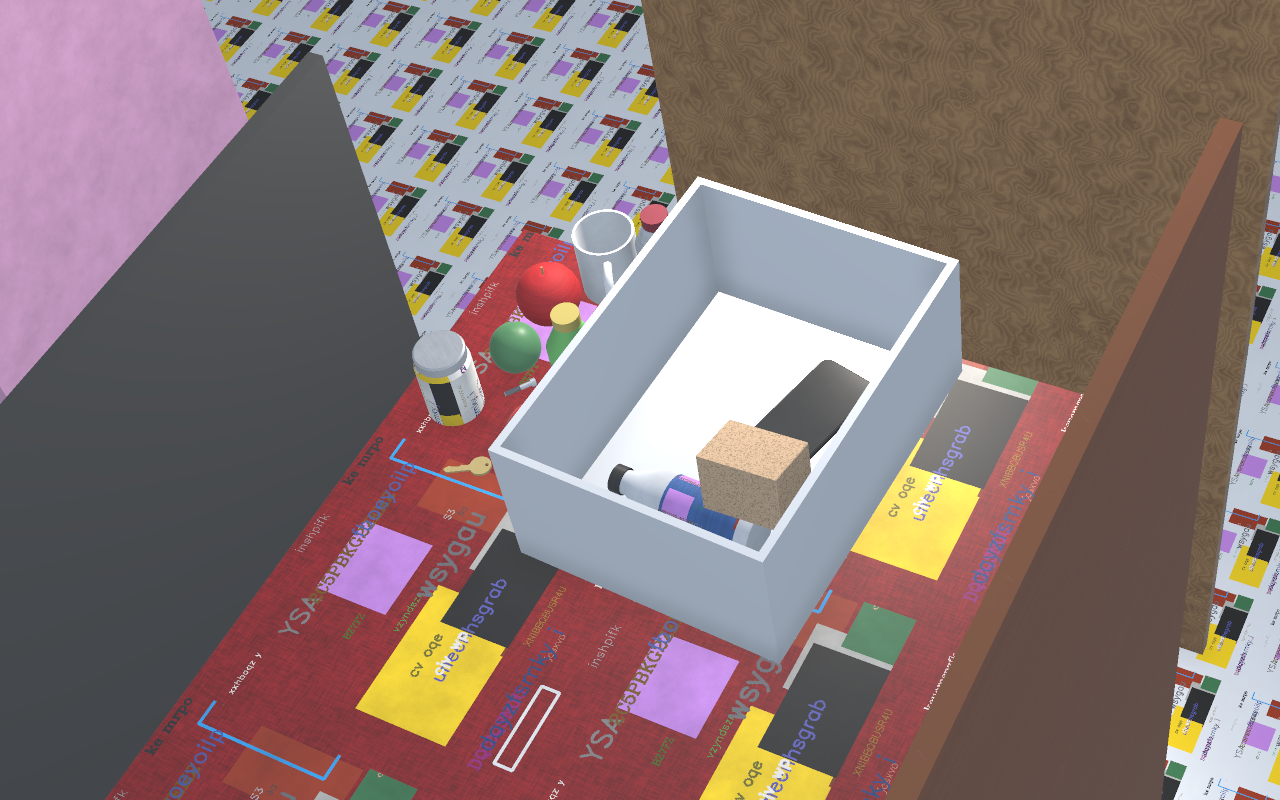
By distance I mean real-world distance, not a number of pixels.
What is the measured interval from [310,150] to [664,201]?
55.89 inches

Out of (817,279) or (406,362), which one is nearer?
(817,279)

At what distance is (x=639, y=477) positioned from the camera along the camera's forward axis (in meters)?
1.999

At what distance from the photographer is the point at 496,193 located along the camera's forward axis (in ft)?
12.261

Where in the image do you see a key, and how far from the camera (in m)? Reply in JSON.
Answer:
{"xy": [474, 467], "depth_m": 2.099}

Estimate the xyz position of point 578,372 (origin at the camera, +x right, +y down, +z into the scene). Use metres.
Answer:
(-0.061, -0.027, 1.984)

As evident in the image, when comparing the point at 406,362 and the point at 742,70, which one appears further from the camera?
the point at 406,362

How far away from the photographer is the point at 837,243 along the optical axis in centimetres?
203.2

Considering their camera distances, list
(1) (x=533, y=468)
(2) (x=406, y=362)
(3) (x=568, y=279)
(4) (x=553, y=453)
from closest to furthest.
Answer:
1. (1) (x=533, y=468)
2. (4) (x=553, y=453)
3. (3) (x=568, y=279)
4. (2) (x=406, y=362)

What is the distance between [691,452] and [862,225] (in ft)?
1.982

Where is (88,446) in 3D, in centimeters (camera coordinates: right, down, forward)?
(-58.4, 4.9, 210.8)

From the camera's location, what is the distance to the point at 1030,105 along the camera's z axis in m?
2.256

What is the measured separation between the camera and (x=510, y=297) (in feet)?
7.393

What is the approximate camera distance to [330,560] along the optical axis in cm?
205.2

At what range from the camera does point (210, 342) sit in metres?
2.245

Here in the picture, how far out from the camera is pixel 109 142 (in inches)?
138.20

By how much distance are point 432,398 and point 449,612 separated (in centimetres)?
24.5

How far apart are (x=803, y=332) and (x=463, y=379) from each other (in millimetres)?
371

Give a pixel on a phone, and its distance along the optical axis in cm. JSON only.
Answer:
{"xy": [816, 405], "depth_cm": 207.6}
